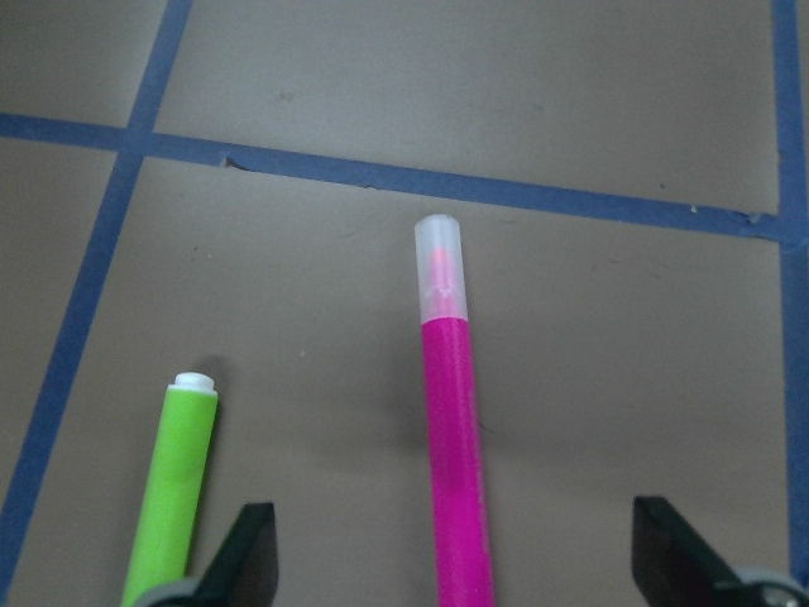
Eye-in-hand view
**Question:** From the tips of the fingers, how far forward along the approach axis is the bright pink plastic pen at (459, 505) (m)? Round it.
**Answer:** 0.01

